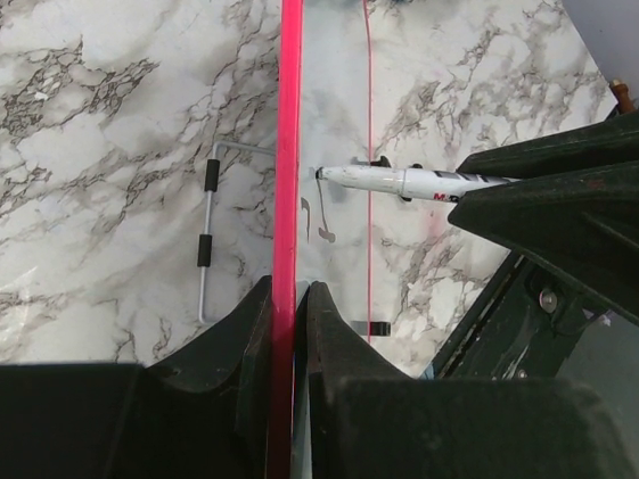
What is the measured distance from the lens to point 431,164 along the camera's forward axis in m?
0.486

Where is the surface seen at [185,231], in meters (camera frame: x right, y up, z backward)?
(-0.108, 0.006, -0.354)

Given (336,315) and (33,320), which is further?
(33,320)

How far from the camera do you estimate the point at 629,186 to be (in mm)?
116

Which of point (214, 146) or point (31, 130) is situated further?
point (214, 146)

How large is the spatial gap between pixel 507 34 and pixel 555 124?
0.442ft

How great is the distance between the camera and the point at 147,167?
1.135ft

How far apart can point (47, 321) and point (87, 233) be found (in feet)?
0.218

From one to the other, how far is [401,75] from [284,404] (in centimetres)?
44.3

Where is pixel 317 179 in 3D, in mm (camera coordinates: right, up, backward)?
(-1, 21, -155)

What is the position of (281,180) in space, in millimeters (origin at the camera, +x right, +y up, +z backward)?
(-10, 16, -121)

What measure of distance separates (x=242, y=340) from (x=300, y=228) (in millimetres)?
42

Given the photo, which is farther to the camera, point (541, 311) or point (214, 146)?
point (541, 311)

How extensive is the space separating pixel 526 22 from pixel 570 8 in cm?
12.4

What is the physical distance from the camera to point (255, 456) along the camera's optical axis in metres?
0.093

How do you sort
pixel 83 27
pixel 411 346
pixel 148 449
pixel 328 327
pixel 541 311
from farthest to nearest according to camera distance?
pixel 541 311 → pixel 411 346 → pixel 83 27 → pixel 328 327 → pixel 148 449

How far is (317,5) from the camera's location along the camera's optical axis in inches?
5.90

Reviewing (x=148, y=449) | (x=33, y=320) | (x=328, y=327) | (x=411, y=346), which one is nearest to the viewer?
(x=148, y=449)

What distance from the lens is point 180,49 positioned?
0.369 metres

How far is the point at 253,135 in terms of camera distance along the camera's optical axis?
391 mm

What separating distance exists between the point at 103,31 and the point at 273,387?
34.4cm

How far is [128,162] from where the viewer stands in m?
0.339

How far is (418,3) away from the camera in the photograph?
506 millimetres
